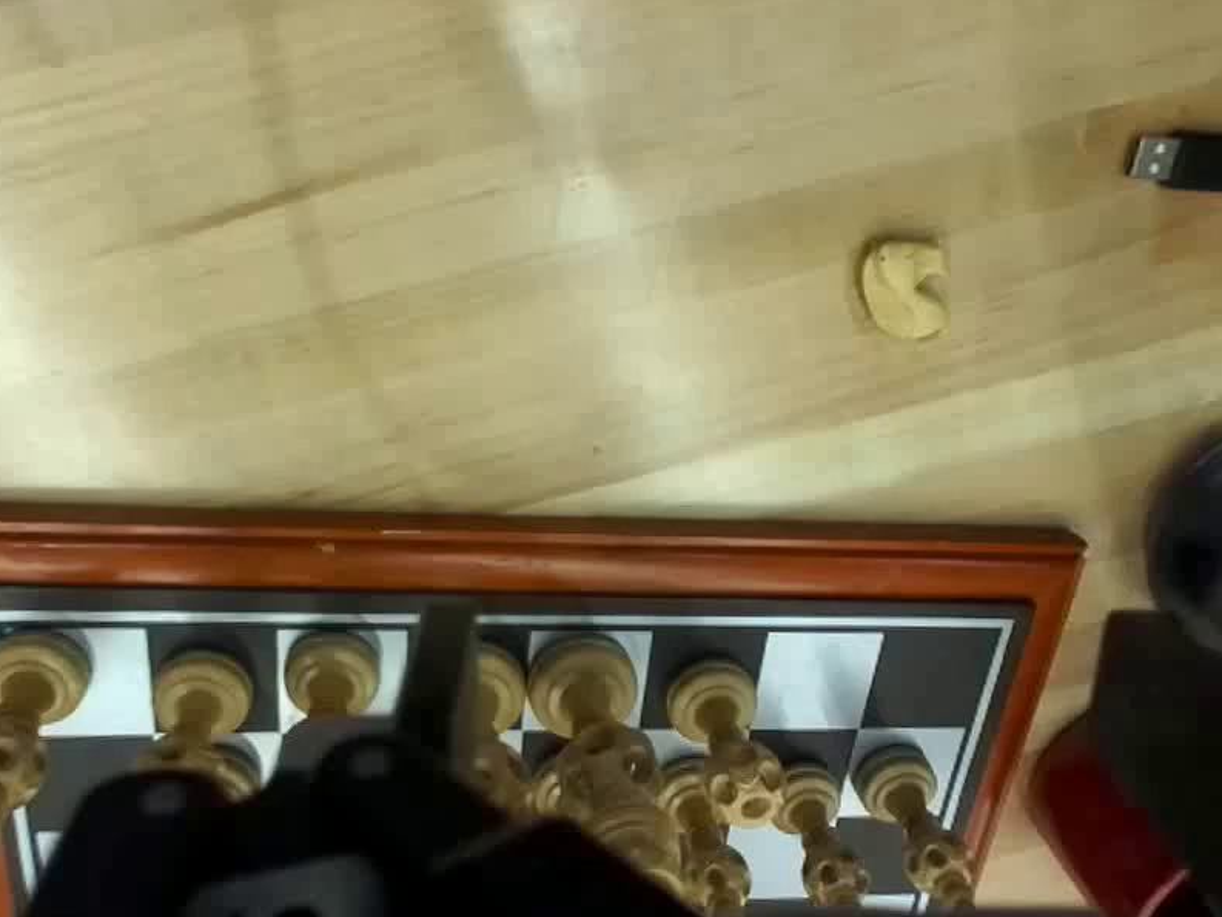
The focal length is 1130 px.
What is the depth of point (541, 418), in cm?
35.4
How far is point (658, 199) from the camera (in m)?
0.328
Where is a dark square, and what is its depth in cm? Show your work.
Location: (933, 668)
Opposite edges: (874, 677), (991, 677)
Size in the image = 991 − 874 = 117 px
Real size ≈ 4.3 cm
Distance = focal length × real size ÷ size in the image = 1130 × 4.3 ÷ 117 = 41.5 cm
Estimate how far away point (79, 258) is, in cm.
31.3
